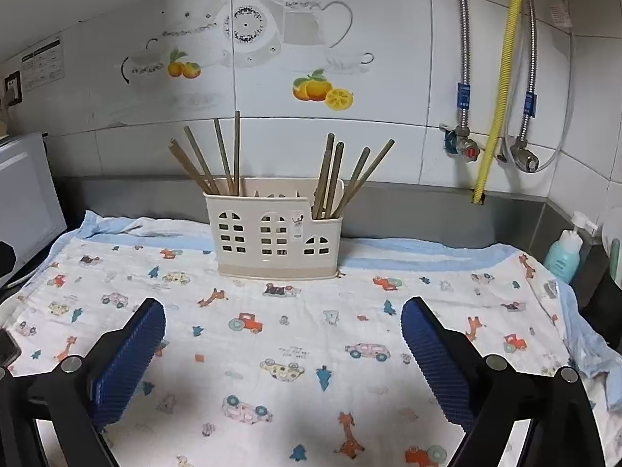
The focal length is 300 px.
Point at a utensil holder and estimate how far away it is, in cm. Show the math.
Pixel: (274, 234)
Opposite edges: (211, 228), (340, 229)
Span in pixels = sqrt((340 - 211)^2 + (229 - 228)^2) = 129 px
Real span: about 18.7 cm
Depth = focal length * real span / span in pixels = 300 * 18.7 / 129 = 43.5 cm
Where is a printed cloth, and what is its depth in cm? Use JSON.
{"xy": [282, 375], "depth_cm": 31.3}
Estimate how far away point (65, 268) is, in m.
0.474
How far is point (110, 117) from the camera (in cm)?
53.3
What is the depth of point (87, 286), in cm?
43.9
